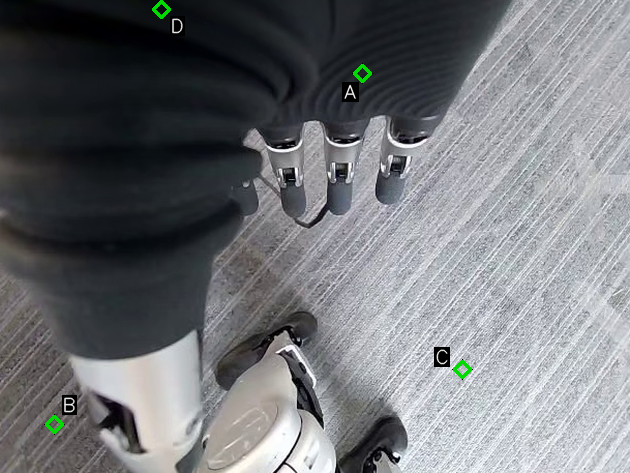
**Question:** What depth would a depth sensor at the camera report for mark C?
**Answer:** 0.595 meters

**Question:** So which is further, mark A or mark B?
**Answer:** mark B

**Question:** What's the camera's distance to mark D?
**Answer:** 0.036 meters

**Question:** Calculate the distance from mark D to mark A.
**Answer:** 0.040 meters

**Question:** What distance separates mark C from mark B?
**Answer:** 0.701 meters

